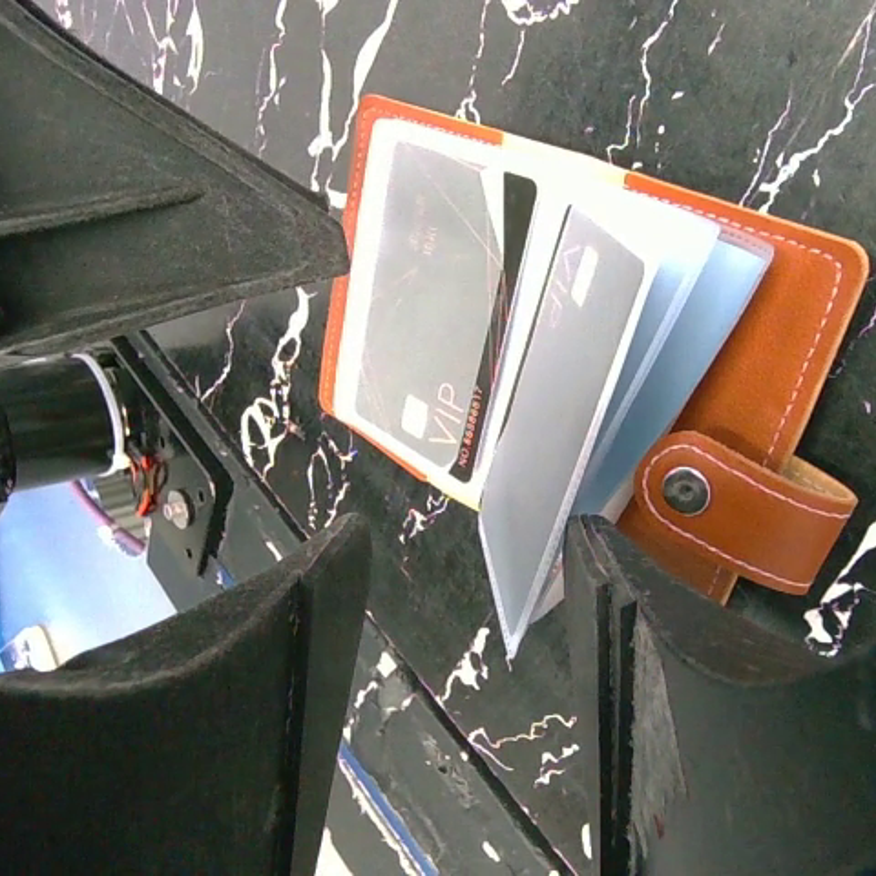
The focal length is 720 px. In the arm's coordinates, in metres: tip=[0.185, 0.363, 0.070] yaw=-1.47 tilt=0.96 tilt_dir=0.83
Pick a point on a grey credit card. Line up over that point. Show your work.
Grey credit card: at (590, 302)
Where the gripper would land: (528, 504)
Gap right in the picture ≈ 0.011 m
Gap up in the picture ≈ 0.045 m
Picture right, in the arm's axes = (cos(yaw), sin(yaw)) = (cos(-1.47), sin(-1.47)) = (0.101, -0.995)
Picture up, in the arm's axes = (-sin(yaw), cos(yaw)) = (0.995, 0.101)
Move = gap right · picture right + gap up · picture up = 0.011 · (0.101, -0.995) + 0.045 · (0.995, 0.101) = (0.046, -0.006) m
Goal = tip + move = (0.185, 0.363) + (0.046, -0.006) = (0.231, 0.357) m
Distance to move = √(0.046² + (-0.006)²) = 0.046 m
Already lined up (within 0.02 m)? 0.046 ≥ 0.02, so no
